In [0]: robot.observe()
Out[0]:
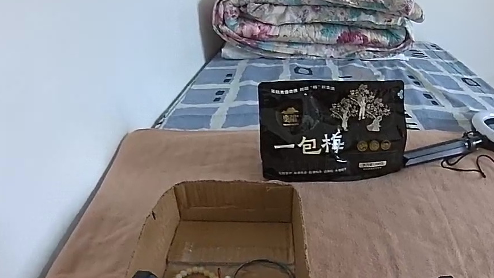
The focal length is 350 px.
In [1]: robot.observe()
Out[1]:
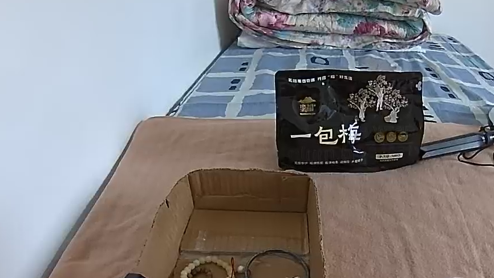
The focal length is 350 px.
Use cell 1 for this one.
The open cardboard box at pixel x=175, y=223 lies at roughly 16.0 in from the camera.
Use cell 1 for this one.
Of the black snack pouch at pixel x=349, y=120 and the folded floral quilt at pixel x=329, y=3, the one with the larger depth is the folded floral quilt.
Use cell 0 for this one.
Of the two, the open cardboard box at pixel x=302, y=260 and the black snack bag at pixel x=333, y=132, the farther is the black snack bag.
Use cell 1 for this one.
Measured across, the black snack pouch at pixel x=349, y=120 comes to 6.3 in.
